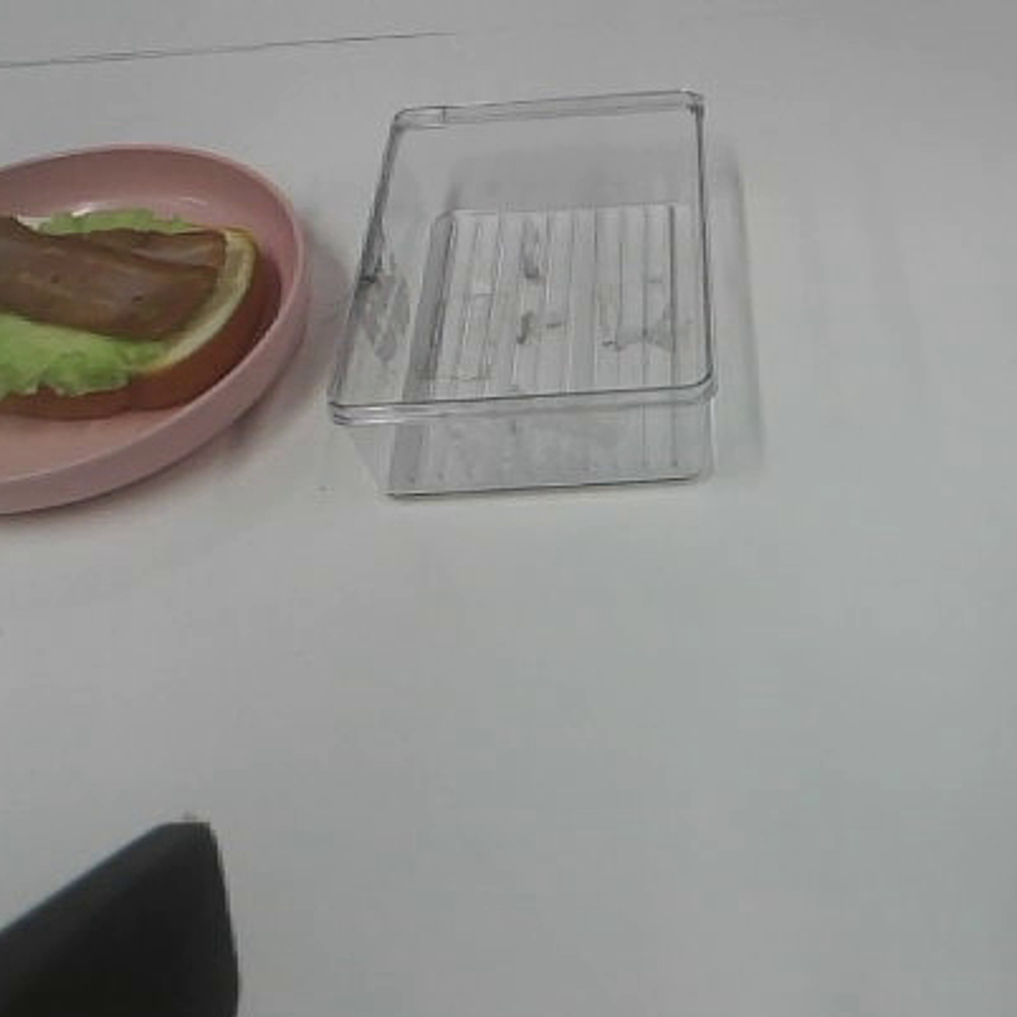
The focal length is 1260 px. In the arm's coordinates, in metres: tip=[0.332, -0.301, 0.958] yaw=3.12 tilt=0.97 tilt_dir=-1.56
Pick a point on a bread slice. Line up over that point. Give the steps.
Bread slice: at (223, 330)
Spot straight below the gripper: below the image
Error right in the image ≈ -0.187 m
Error up in the image ≈ 0.312 m
Image right, in the arm's axes = (cos(yaw), sin(yaw)) = (cos(3.12), sin(3.12)) = (-1.000, 0.022)
Image up, in the arm's axes = (-sin(yaw), cos(yaw)) = (-0.022, -1.000)
Move = error right × image right + error up × image up = -0.187 × (-1.000, 0.022) + 0.312 × (-0.022, -1.000) = (0.180, -0.316) m
Target = tip + move = (0.332, -0.301) + (0.180, -0.316) = (0.512, -0.617) m
Length of the move = √(0.180² + (-0.316)²) = 0.364 m
Lined up before the move (within 0.02 m)? 0.364 ≥ 0.02, so no
